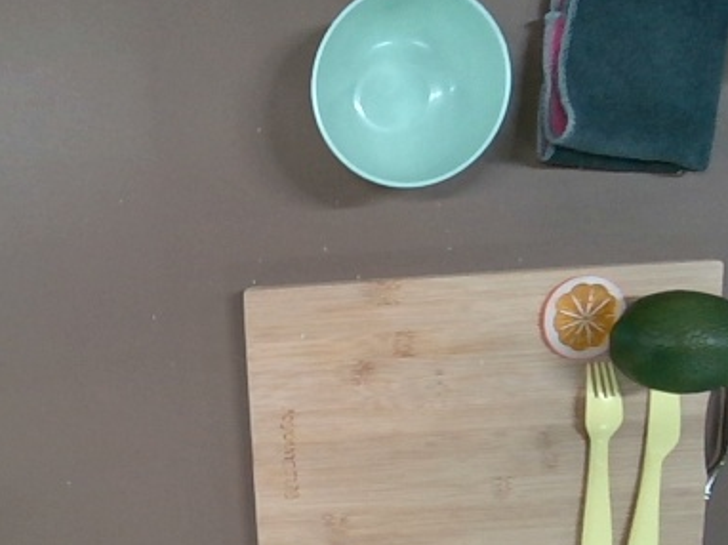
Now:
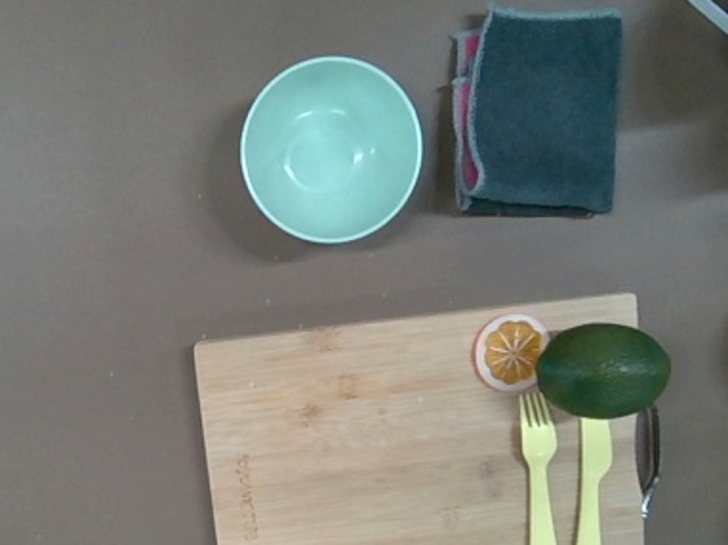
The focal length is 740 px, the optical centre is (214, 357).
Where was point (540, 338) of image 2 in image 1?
[615, 303]
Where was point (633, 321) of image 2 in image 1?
[718, 290]
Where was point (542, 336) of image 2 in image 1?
[617, 301]
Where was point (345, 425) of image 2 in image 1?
[399, 385]
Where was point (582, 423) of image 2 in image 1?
[651, 397]
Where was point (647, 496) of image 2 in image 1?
[711, 477]
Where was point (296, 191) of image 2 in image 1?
[365, 129]
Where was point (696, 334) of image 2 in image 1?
out of view
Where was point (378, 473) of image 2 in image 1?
[429, 437]
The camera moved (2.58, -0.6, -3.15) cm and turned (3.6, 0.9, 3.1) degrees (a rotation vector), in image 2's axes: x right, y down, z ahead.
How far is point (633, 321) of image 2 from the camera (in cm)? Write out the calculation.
Same point in image 1: (718, 290)
Lens distortion: small
With the camera's turn undone = (718, 290) rotated by (-3.6, -0.9, -3.1) degrees = (696, 311)
Shift in x = 696 - 633 = 63 px
Pixels from centre = 696 - 214 = 482 px
Depth = (focal length × move right - pixels from centre × move ahead) / shift = (740 × 2.58 - 482 × (-3.15)) / 63 = (1909.2 - (-1518.3)) / 63 = 3427.5 / 63 = 54.4 cm
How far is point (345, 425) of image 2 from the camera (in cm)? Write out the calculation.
Same point in image 1: (399, 385)
Lens distortion: small
With the camera's turn undone = (399, 385) rotated by (-3.6, -0.9, -3.1) degrees = (390, 422)
Shift in x = 390 - 345 = 45 px
Pixels from centre = 390 - 214 = 176 px
Depth = (focal length × move right - pixels from centre × move ahead) / shift = (740 × 2.58 - 176 × (-3.15)) / 45 = (1909.2 - (-554.4)) / 45 = 2463.6 / 45 = 54.7 cm
